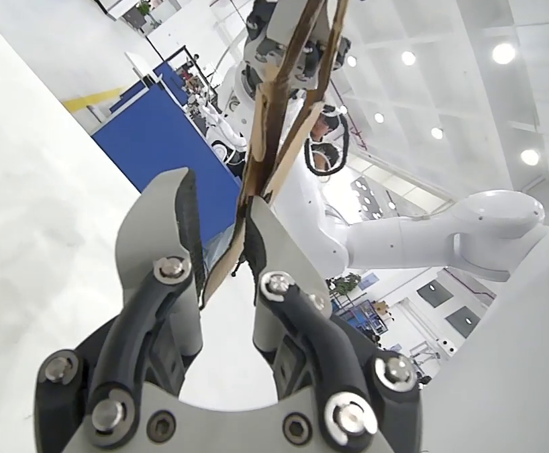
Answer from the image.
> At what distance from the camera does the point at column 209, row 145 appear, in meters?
I'd say 1.15 m.
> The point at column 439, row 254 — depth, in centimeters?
It's roughly 54 cm from the lens.
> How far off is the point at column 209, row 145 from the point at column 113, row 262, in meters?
Approximately 0.83 m.
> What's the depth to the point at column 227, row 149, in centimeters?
Roughly 249 cm.
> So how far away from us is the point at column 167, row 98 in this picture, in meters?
I'd estimate 1.03 m.
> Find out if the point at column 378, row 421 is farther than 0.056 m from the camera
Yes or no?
yes
